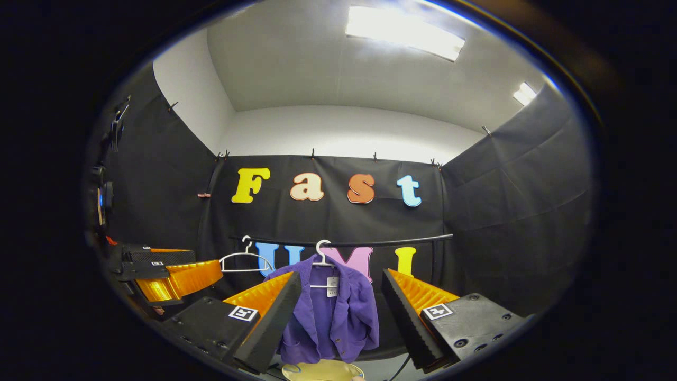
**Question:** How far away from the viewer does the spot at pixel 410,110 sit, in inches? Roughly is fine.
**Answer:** 78 in

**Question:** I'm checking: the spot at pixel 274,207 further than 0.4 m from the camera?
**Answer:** yes

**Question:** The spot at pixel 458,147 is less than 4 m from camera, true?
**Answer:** yes

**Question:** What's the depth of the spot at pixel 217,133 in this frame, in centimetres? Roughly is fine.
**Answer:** 157 cm

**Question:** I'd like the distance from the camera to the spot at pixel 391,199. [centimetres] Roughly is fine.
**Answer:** 112 cm

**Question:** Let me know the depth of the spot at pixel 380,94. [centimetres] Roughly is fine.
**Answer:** 177 cm

